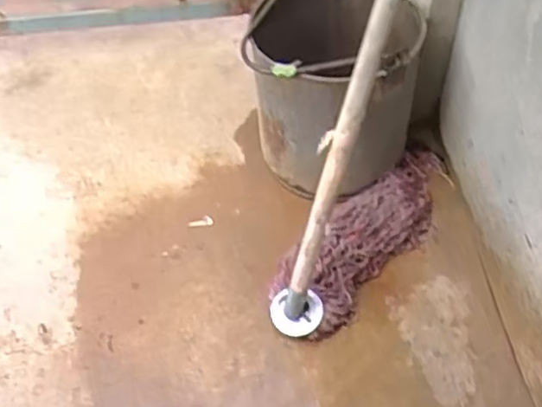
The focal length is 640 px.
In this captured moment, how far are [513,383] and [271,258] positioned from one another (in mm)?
393

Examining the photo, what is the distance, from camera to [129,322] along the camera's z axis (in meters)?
0.958

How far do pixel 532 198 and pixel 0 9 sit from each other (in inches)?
38.98

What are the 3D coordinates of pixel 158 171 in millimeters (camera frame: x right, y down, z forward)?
(-201, -58, 1142)

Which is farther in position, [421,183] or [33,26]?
[33,26]

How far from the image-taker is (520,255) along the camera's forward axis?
862 mm

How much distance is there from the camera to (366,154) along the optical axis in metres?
0.988

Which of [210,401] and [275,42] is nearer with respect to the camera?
[210,401]

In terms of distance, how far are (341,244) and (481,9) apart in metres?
0.394

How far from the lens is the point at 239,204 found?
3.544 ft

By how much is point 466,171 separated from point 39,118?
77.3 centimetres

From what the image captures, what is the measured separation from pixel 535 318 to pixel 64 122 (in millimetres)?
865

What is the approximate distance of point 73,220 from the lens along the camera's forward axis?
106.2 cm

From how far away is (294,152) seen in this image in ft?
3.348

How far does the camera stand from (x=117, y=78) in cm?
122.9

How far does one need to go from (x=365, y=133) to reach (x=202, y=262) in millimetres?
323

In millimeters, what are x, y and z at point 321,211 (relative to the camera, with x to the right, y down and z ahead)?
(64, 10, 810)

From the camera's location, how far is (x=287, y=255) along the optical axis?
98.5cm

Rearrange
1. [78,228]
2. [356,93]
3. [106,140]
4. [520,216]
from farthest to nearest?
[106,140]
[78,228]
[520,216]
[356,93]

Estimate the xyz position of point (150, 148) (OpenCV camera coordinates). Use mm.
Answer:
(-214, -98, 1141)

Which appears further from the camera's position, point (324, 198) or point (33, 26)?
point (33, 26)

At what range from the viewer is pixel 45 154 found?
1.155 meters

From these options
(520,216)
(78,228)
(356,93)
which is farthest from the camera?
(78,228)
